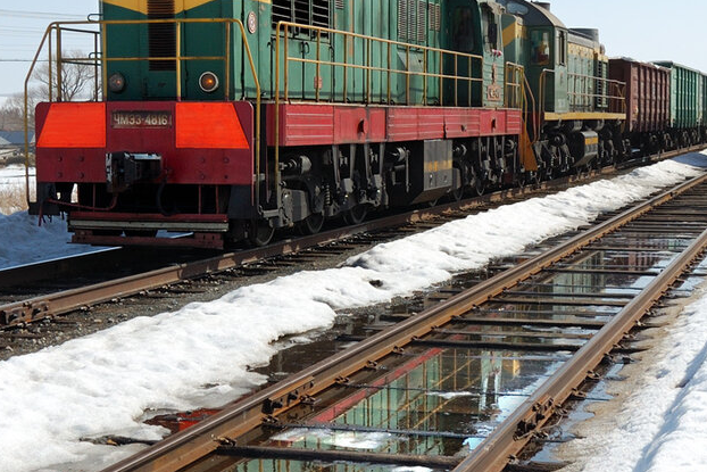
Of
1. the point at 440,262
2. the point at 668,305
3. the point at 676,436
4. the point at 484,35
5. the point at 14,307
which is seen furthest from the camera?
the point at 484,35

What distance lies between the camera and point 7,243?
47.1ft

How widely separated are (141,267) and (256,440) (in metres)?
6.49

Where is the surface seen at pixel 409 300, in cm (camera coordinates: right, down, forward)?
(53, 62, 1049)

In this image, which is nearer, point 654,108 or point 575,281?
point 575,281

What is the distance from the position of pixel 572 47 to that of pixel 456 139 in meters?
9.66

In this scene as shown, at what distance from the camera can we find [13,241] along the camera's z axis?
14.5 meters

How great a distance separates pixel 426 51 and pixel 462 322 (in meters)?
8.59

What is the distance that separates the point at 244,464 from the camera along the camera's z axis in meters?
5.56

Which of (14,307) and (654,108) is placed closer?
(14,307)

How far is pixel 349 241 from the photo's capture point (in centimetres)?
1445

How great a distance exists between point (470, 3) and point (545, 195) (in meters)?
5.41

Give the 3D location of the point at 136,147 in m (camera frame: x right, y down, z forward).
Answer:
(-2.27, -0.93, 11.52)

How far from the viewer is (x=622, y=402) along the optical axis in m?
6.85

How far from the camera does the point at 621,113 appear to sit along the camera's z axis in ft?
110

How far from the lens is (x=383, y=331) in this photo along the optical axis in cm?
854

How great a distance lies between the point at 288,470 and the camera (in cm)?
550

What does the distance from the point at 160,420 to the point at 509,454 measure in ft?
6.47

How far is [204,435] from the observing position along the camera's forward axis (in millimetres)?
5616

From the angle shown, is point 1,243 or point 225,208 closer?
point 225,208

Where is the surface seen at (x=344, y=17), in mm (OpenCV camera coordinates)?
(-112, -2860, 14462)

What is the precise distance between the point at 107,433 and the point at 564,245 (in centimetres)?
937

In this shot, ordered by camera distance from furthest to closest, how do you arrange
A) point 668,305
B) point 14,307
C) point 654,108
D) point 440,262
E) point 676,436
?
point 654,108, point 440,262, point 668,305, point 14,307, point 676,436
